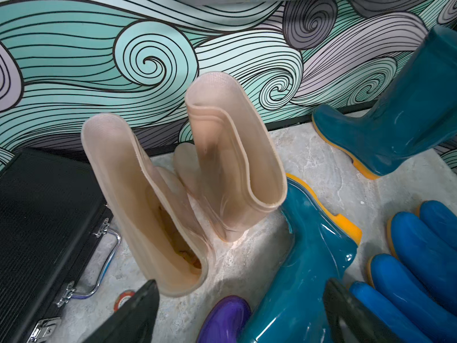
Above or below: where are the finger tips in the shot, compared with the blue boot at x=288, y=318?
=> above
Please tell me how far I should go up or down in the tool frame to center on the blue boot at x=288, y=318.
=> down by 9.0 inches
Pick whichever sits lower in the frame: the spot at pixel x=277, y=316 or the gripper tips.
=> the spot at pixel x=277, y=316
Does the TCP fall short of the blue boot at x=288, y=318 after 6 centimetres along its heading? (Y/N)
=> Y
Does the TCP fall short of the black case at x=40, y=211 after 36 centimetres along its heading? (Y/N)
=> N
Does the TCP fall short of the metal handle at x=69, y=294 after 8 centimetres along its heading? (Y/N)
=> Y
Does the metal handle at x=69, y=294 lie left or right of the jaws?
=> left
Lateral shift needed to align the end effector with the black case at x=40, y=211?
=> left by 13.8 inches
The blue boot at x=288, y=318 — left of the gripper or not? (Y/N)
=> N
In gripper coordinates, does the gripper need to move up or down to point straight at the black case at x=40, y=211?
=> down
